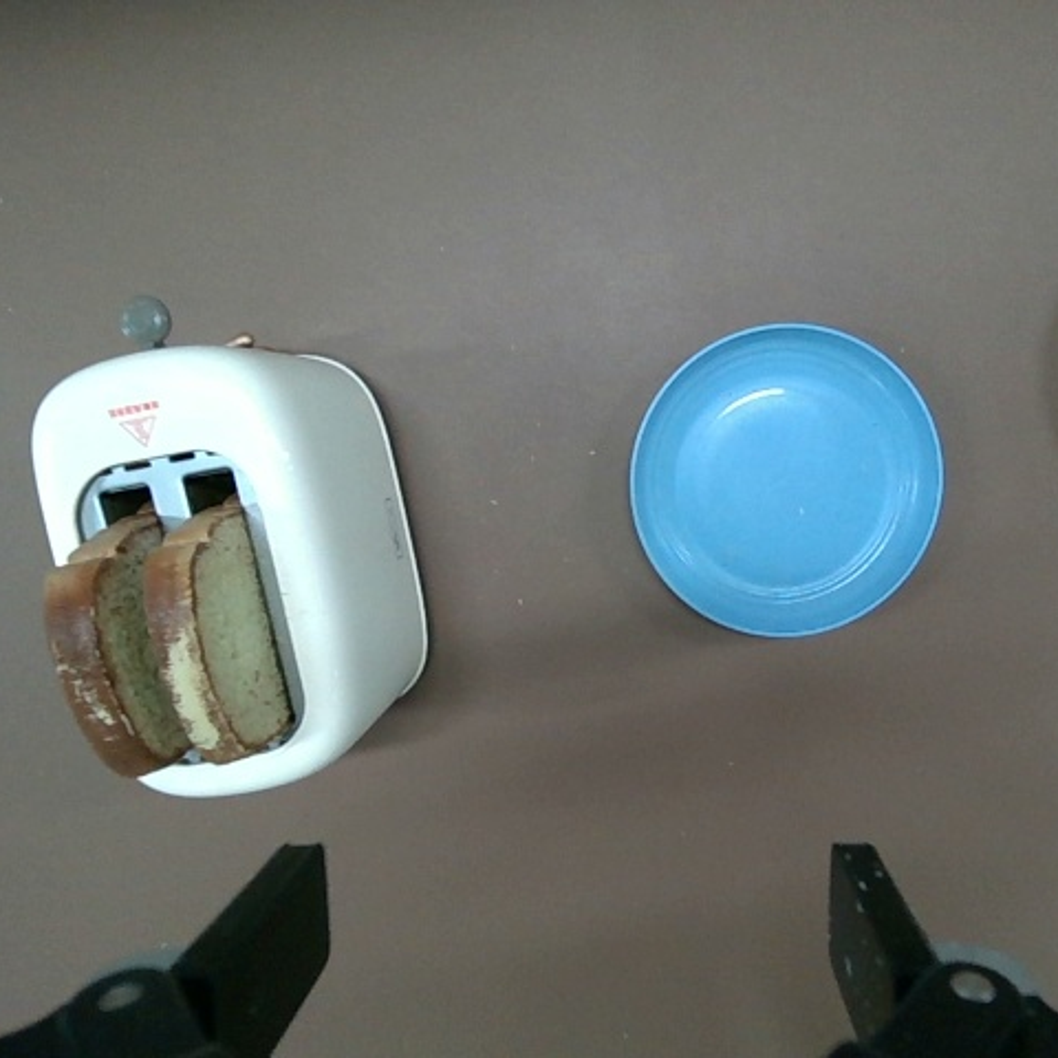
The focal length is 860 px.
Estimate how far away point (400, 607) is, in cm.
51.6
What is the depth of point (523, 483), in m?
0.566
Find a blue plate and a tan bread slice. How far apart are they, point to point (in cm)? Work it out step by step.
Blue plate: pixel (787, 452), depth ≈ 55.7 cm
Tan bread slice: pixel (95, 629), depth ≈ 34.3 cm
Difference in the image plane ≈ 33.1 cm
Depth difference = 55.7 - 34.3 = 21.4 cm
Total distance = √(difference in the image plane² + depth difference²) = √(33.1² + 21.4²) = 39.4 cm
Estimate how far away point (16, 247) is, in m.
0.544
